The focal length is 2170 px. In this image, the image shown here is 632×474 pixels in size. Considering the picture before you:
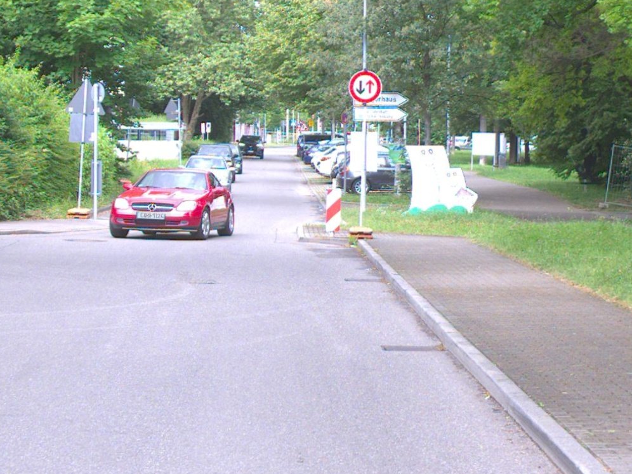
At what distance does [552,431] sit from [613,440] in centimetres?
45

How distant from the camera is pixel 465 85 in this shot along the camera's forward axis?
182 ft

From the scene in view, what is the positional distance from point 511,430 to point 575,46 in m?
53.1

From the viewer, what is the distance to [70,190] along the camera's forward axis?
158ft

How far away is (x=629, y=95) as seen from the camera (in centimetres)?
7660

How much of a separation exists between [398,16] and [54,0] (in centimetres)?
1082

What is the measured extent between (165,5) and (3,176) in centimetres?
1966

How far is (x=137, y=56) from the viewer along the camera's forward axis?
60.7 metres

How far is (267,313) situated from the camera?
71.5ft

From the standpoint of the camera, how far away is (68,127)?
4783cm

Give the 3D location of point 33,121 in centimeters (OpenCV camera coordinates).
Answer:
(-573, -233, 4400)

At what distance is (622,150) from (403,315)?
5654 centimetres

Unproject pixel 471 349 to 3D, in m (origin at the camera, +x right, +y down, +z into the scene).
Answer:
(1.22, 0.88, 17.16)

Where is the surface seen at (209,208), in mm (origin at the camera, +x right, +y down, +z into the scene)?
(-1909, -509, 39162)

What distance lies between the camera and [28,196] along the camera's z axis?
44.2 m

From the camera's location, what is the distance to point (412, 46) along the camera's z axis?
55937 millimetres

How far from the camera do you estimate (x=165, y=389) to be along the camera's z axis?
14.6 meters
